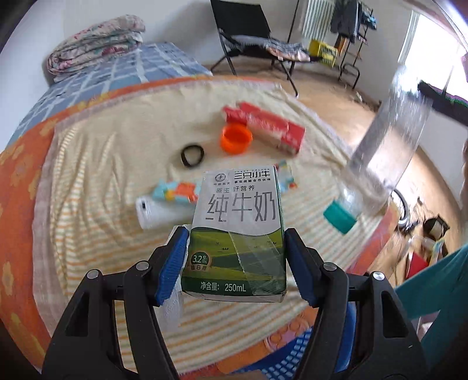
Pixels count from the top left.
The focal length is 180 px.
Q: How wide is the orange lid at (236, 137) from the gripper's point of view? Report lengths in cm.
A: about 4.7cm
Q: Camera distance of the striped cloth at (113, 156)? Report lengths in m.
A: about 0.230m
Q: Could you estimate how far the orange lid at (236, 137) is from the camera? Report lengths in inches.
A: about 11.1in
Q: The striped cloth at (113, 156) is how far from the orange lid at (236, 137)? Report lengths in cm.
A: about 20.0cm
